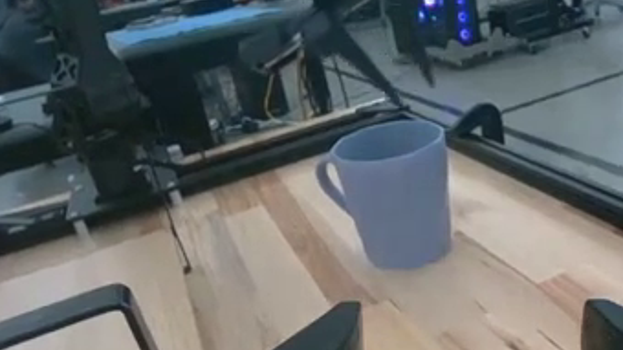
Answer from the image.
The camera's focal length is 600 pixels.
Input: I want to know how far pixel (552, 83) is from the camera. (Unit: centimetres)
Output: Roughly 399.2 centimetres.
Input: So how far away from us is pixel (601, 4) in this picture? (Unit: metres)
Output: Close to 5.376 metres.
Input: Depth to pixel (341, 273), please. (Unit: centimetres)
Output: Its depth is about 49.0 centimetres.
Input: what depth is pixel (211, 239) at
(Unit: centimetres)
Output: The depth is 62.4 centimetres.
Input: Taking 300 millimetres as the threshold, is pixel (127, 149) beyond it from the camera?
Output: Yes
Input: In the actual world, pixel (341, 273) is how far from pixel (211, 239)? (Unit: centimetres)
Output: Roughly 18.3 centimetres.
